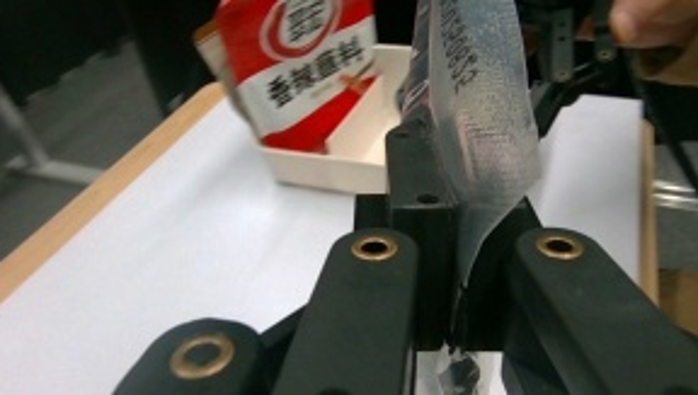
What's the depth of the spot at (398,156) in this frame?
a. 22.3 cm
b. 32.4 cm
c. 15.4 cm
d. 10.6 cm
d.
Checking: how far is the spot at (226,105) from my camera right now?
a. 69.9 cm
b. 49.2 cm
a.
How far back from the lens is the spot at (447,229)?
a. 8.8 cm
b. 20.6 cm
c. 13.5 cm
a.
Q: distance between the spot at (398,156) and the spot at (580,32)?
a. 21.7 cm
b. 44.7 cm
a.
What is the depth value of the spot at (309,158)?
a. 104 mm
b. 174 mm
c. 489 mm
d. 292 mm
c.
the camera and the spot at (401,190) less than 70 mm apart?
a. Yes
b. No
b.
